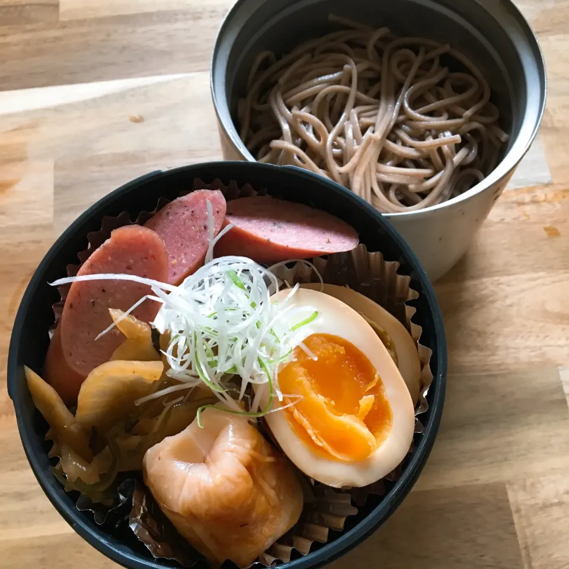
A gripper closing on the halved soft-boiled egg at (338, 393) needs an opening of about 3.7 centimetres.
Width-wise, the pink sausage slice at (97, 303) comes in at 2.4 centimetres.
A ruler laid along the soba noodle at (375, 115) would read about 9.2 centimetres.
Lengthwise, the halved soft-boiled egg at (338, 393) comes in at around 5.4 centimetres.
A grasp on the egg white at (387, 374) requires a jaw opening of about 3.7 centimetres.
The real width of the orange egg yolk at (335, 399) is roughly 2.6 centimetres.
From the egg white at (387, 374) to the orange egg yolk at (335, 399) it is 1.5 centimetres.
